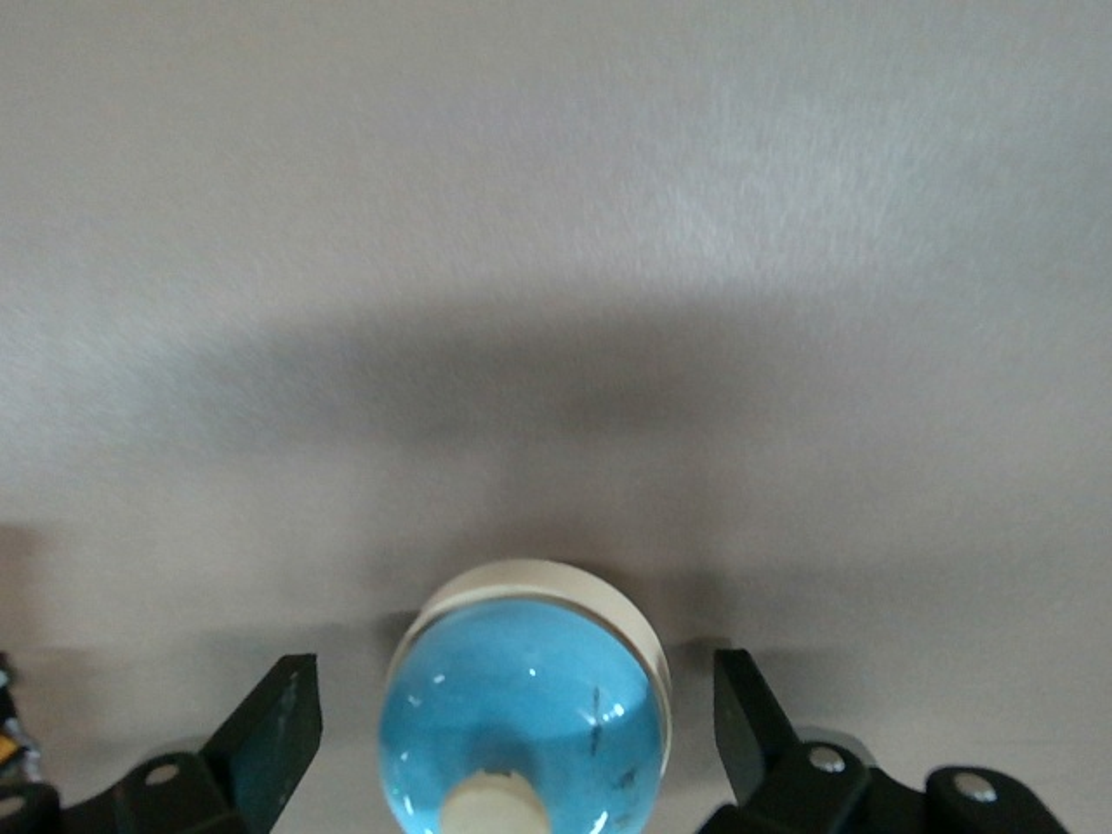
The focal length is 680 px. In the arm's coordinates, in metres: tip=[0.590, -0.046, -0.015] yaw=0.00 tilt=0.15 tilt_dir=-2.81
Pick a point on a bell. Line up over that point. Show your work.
Bell: at (522, 704)
Spot straight below the gripper: (515, 664)
Gap right in the picture ≈ 0.009 m
Gap up in the picture ≈ 0.014 m (measured parallel to the ground, though from here the point appears below the landing spot)
Picture right, in the arm's axes = (cos(yaw), sin(yaw)) = (cos(0.00), sin(0.00)) = (1.000, 0.000)
Picture up, in the arm's axes = (-sin(yaw), cos(yaw)) = (0.000, 1.000)
Move = gap right * picture right + gap up * picture up = 0.009 * (1.000, 0.000) + 0.014 * (0.000, 1.000) = (0.009, 0.014) m
Goal = tip + move = (0.590, -0.046) + (0.009, 0.014) = (0.599, -0.032) m
Distance to move = sqrt(0.009^2 + 0.014^2) = 0.017 m
Lined up to begin with (within 0.02 m)? 0.017 < 0.02, so yes
